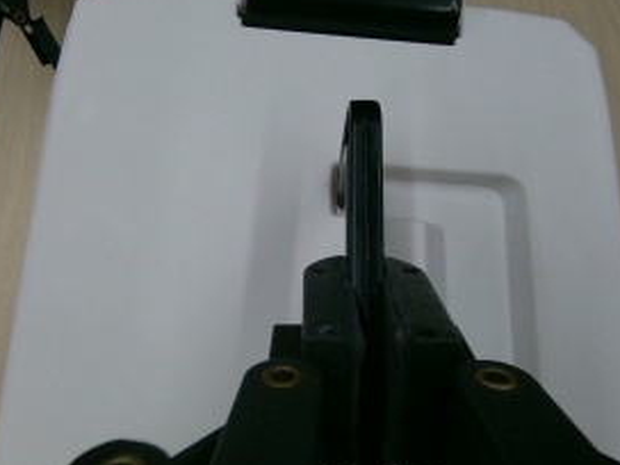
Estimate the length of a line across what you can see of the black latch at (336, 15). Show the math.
True span: about 6.5 cm
Edge pixels: (240, 15), (459, 15)
Apparent span = 459 - 240 = 219 px
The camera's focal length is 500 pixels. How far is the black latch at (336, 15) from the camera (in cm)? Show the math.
Distance = focal length * true span / apparent span = 500 * 6.5 / 219 = 14.8 cm
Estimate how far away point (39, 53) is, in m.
0.303
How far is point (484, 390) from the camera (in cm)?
6.9
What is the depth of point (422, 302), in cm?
8.8
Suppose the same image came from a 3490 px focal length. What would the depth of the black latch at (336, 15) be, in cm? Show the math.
Distance = focal length * true span / apparent span = 3490 * 6.5 / 219 = 103.6 cm
